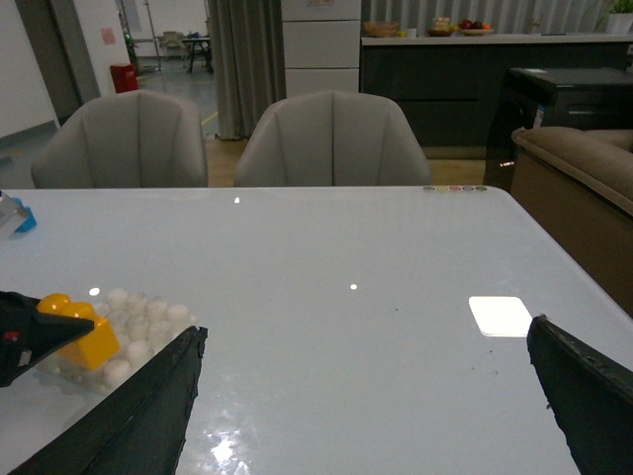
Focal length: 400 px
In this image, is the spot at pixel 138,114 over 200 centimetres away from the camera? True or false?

false

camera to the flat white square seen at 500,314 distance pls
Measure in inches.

19.8 inches

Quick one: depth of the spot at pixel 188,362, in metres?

0.090 metres

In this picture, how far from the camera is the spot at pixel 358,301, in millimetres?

533 millimetres

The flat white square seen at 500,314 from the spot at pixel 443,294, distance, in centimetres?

7.6 centimetres

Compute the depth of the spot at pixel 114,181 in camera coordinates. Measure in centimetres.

103.2 centimetres

